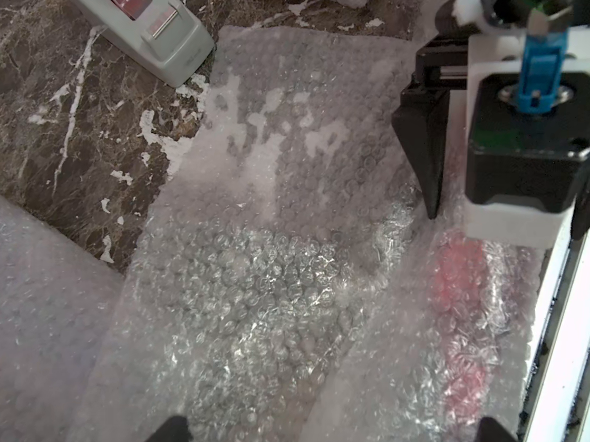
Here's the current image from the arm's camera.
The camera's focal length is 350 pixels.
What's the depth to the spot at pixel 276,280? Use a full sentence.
The estimated depth of the spot at pixel 276,280 from the camera is 26.1 centimeters.
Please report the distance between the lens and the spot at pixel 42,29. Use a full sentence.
The spot at pixel 42,29 sits 34.8 centimeters from the camera.
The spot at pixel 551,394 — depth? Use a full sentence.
The camera sees the spot at pixel 551,394 at a depth of 21.2 centimeters.
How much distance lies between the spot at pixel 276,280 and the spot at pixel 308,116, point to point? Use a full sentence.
The direct distance between the spot at pixel 276,280 and the spot at pixel 308,116 works out to 12.2 centimeters.
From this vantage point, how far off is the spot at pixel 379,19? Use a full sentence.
The depth of the spot at pixel 379,19 is 29.0 centimeters.
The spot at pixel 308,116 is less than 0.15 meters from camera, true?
no
